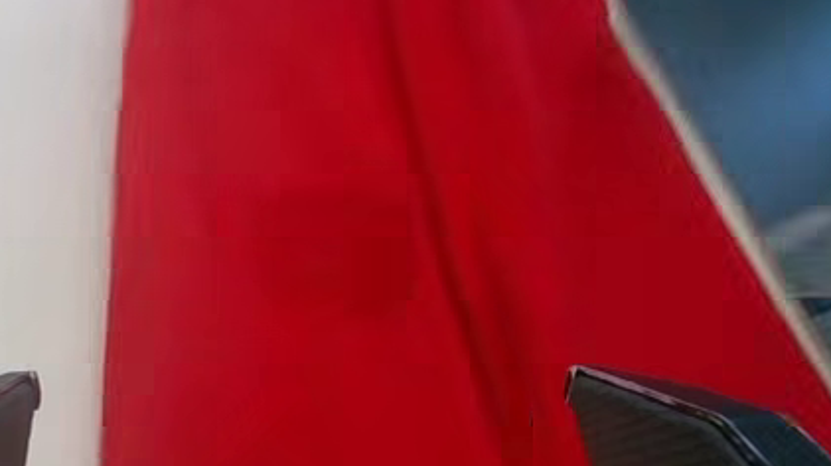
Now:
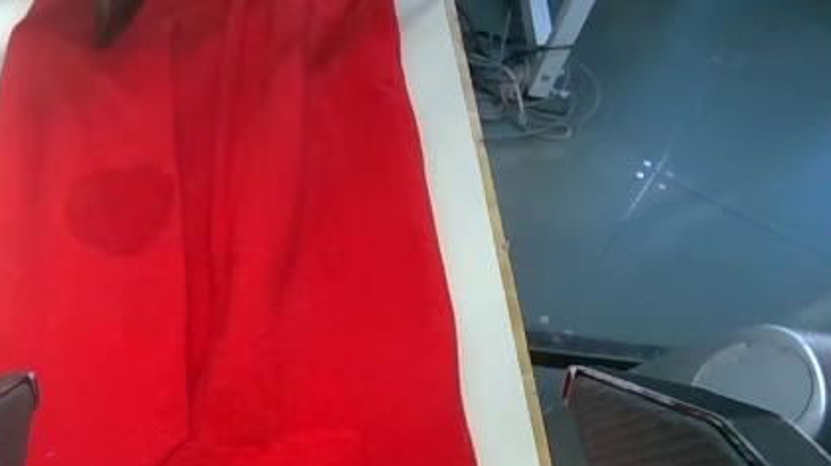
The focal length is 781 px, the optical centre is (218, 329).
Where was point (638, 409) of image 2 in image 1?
on the gripper
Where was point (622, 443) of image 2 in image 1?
on the gripper
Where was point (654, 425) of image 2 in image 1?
on the gripper
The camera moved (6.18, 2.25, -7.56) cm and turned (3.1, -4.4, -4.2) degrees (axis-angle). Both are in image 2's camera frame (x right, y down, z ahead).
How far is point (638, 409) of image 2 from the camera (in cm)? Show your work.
Match in image 1: it moves with the camera, so can't triangulate
Depth by eye ~ 8.6 cm
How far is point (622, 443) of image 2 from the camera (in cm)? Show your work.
Match in image 1: it moves with the camera, so can't triangulate
Depth by eye ~ 8.9 cm
